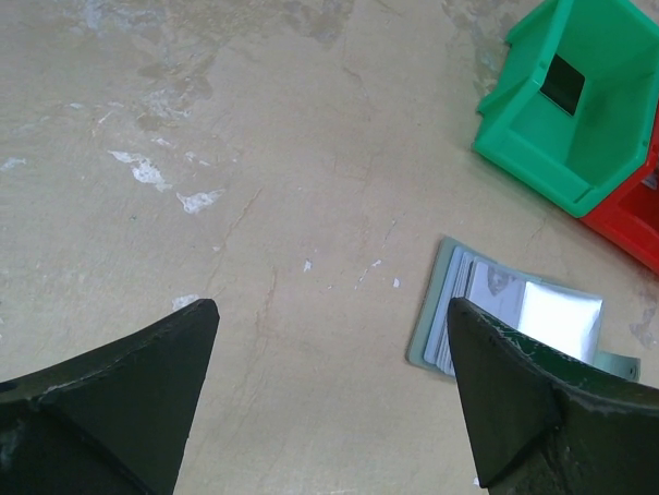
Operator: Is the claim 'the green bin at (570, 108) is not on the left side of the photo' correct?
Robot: Yes
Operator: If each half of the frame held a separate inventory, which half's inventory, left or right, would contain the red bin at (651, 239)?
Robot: Right
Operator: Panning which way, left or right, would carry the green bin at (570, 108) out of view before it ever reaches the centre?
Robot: Left
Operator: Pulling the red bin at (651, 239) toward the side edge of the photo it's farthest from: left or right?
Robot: Left
